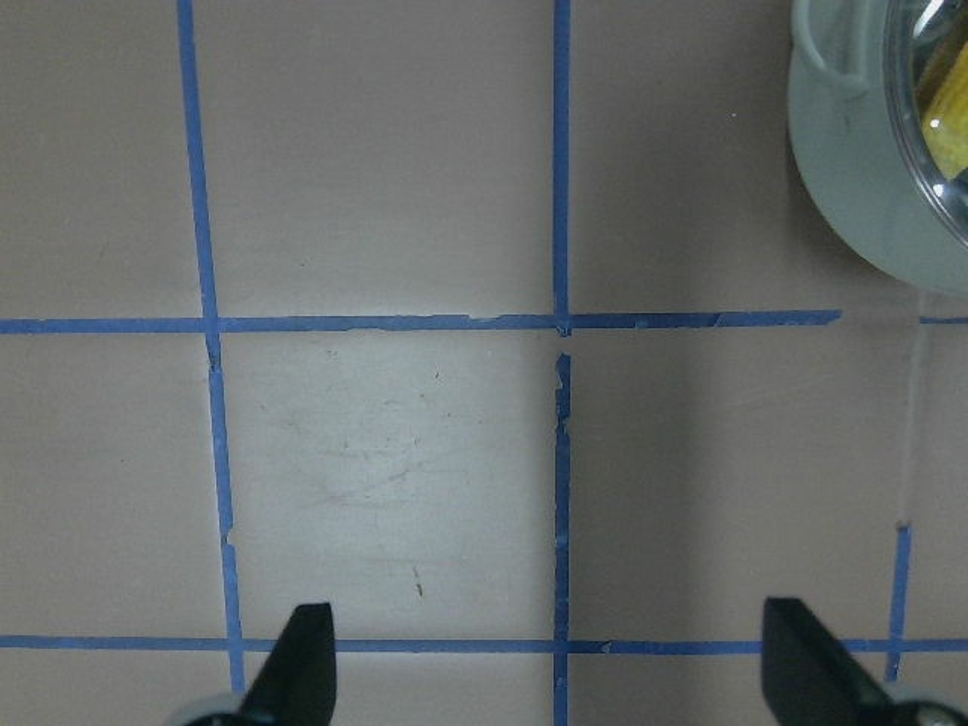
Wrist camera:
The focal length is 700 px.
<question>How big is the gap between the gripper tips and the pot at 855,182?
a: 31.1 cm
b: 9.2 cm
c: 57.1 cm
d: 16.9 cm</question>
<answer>a</answer>
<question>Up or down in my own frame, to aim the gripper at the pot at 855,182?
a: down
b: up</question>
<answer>b</answer>
